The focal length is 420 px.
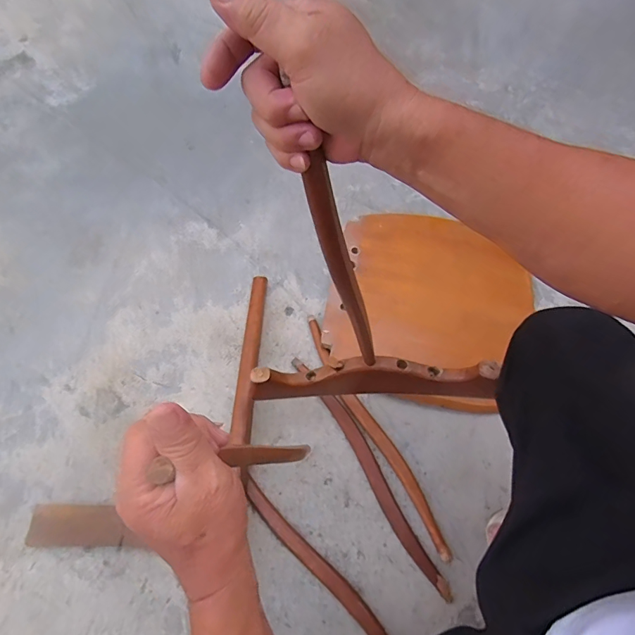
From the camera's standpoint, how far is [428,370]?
63.5 cm

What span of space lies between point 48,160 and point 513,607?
1352 mm

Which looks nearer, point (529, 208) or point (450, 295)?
point (529, 208)

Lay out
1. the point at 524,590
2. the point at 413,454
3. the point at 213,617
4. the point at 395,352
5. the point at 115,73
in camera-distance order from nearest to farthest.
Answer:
the point at 213,617 → the point at 524,590 → the point at 413,454 → the point at 395,352 → the point at 115,73

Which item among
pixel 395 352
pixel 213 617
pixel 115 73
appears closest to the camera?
pixel 213 617

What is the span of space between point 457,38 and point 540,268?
1496mm

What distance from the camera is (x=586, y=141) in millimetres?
1287

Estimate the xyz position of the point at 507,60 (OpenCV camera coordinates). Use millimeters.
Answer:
(683, -923, 1493)

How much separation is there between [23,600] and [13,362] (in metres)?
0.428

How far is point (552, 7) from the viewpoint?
1535 mm

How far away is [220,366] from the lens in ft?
2.732

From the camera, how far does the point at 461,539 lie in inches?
27.40

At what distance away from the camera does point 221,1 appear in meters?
0.230

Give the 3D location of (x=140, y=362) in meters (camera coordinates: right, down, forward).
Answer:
(-0.355, 0.091, 0.836)

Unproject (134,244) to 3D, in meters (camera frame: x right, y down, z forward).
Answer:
(-0.427, -0.170, 0.973)

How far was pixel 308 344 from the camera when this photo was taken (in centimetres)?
85.9

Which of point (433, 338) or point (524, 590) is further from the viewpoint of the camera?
point (433, 338)

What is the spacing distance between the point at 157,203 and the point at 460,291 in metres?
0.757

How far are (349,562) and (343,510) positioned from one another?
79mm

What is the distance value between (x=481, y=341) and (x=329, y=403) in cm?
33.8

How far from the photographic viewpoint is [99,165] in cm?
111.2

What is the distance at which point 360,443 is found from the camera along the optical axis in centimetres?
75.7

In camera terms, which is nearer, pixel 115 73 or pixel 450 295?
pixel 450 295
